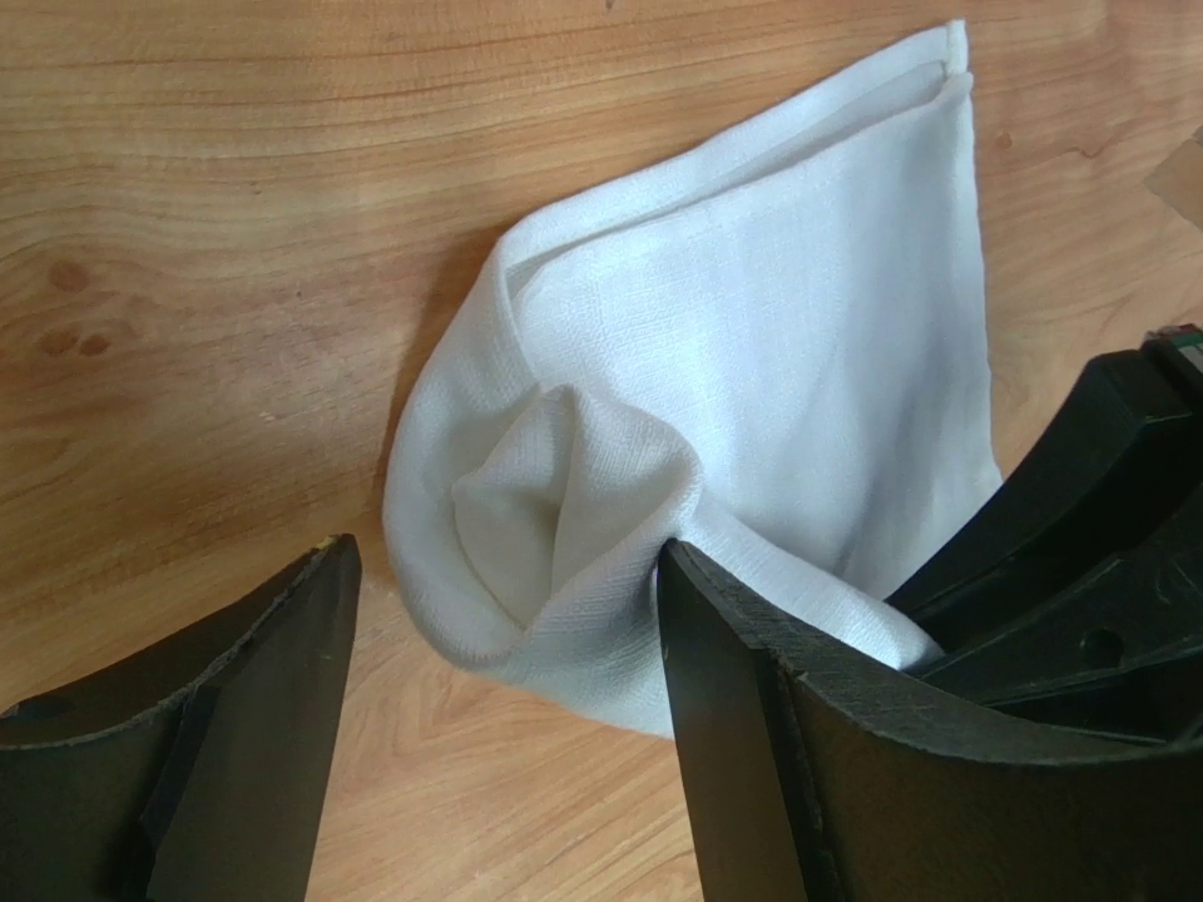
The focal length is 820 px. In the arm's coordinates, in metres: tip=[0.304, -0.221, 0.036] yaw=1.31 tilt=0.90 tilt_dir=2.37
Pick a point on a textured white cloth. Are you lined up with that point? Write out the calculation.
Textured white cloth: at (703, 380)
Where the gripper would land if lowered vertically: (480, 551)
Offset right in the image ≈ 0.072 m
Offset up in the image ≈ 0.033 m
Image right, in the arm's axes = (cos(yaw), sin(yaw)) = (cos(1.31), sin(1.31)) = (0.258, 0.966)
Image up, in the arm's axes = (-sin(yaw), cos(yaw)) = (-0.966, 0.258)
Move = offset right × image right + offset up × image up = 0.072 × (0.258, 0.966) + 0.033 × (-0.966, 0.258) = (-0.013, 0.078) m
Target = tip + move = (0.304, -0.221) + (-0.013, 0.078) = (0.291, -0.143) m
Length of the move = √((-0.013)² + 0.078²) = 0.079 m
Lined up (within 0.02 m)? 0.079 ≥ 0.02, so no
